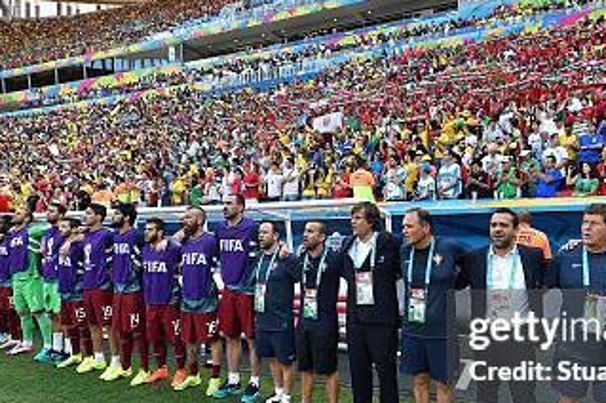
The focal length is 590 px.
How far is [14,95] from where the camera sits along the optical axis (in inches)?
1732

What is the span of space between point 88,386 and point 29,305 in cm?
220

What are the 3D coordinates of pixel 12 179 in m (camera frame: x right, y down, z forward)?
(-11.27, -0.82, 23.93)

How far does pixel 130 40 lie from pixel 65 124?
12.2 m

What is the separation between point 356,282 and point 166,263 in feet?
7.97

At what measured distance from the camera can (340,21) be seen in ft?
120

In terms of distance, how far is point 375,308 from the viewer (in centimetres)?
449

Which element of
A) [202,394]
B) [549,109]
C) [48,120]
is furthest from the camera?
[48,120]

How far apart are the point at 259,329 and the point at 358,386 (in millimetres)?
1077

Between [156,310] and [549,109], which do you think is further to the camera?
[549,109]

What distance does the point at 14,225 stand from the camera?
28.2ft

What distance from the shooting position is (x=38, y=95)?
43430 millimetres

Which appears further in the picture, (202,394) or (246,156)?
(246,156)

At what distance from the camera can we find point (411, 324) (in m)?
4.28

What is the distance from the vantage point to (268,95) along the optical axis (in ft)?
83.0

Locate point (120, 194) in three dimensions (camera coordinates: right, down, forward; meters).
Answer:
(-4.03, -0.13, 13.49)

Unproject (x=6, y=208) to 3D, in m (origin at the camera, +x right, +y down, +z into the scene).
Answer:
(-6.81, 0.17, 14.18)

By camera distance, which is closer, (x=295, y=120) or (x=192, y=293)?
(x=192, y=293)

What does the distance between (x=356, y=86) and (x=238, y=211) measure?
1665 centimetres

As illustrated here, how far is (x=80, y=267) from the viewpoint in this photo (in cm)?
711

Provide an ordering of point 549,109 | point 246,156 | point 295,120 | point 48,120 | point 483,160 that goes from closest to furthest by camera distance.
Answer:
point 483,160 → point 549,109 → point 246,156 → point 295,120 → point 48,120

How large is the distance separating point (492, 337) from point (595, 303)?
0.75 meters

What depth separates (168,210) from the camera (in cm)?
799
